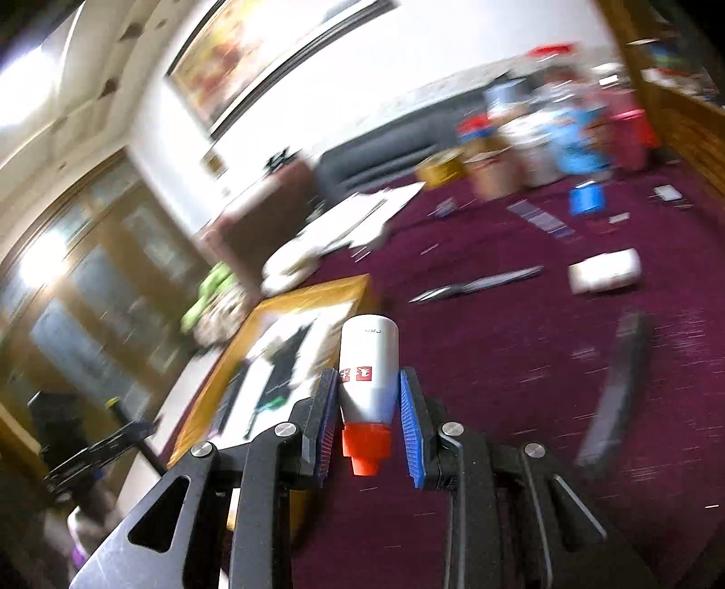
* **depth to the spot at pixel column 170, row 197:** 257 centimetres
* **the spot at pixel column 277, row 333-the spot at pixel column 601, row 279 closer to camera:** The spot at pixel column 601, row 279
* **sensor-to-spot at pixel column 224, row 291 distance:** 203 centimetres
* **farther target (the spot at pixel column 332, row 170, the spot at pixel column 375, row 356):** The spot at pixel column 332, row 170
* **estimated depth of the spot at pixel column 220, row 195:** 237 centimetres
